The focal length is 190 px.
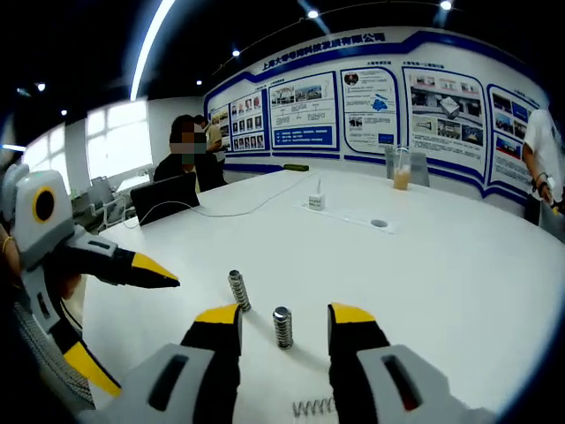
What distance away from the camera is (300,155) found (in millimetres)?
2579

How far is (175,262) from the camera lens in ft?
0.959

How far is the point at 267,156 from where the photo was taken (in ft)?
9.898

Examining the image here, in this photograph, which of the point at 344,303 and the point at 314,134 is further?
the point at 314,134

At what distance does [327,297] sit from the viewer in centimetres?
21.6

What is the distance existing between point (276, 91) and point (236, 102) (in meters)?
1.109

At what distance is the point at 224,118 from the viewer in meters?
3.445

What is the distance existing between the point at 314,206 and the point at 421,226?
0.931 feet

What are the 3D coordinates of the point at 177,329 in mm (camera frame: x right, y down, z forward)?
(-130, 133, 166)

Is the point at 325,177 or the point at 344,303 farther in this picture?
the point at 325,177

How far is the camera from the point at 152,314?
0.587 ft

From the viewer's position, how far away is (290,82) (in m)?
2.158

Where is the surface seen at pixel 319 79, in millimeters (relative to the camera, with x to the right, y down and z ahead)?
(432, -1807, 1878)

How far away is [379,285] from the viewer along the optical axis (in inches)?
8.73

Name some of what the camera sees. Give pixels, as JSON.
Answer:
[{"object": "loose spring", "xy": [313, 407]}]

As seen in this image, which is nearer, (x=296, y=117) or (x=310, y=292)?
(x=310, y=292)

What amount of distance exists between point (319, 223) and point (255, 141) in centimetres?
306.7

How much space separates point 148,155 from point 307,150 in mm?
3637
